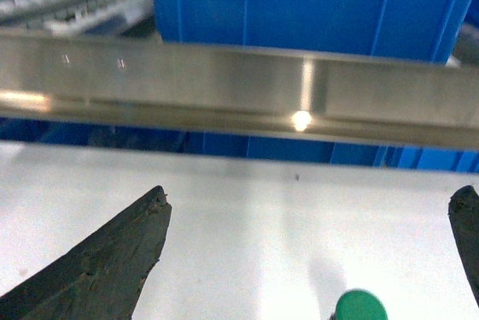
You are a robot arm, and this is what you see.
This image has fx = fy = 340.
**Question:** The green button: left or right of the hand?
**Answer:** Right for the green button.

**Question:** Which vertical adjustment, up or down in the camera picture, aims the jaws straight at the green button?
**Answer:** Go down to aim at the green button.

**Question:** How far forward along the approach axis does the green button sit relative to the gripper's fingertips?
**Answer:** About 68 millimeters.

